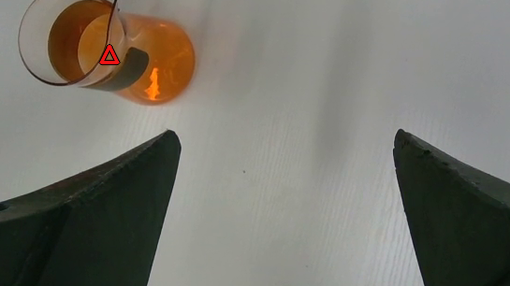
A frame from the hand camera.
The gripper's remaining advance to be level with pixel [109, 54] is 9.7 cm.
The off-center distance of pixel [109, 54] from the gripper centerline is 12.3 cm to the left.
